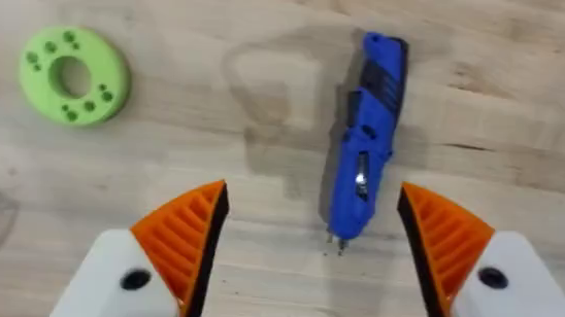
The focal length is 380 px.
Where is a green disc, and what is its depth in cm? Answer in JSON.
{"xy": [61, 42], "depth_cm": 33.1}
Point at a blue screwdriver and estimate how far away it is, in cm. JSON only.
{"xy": [375, 99], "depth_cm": 35.3}
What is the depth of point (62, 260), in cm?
40.7
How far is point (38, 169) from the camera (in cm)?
37.9
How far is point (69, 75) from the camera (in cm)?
35.3
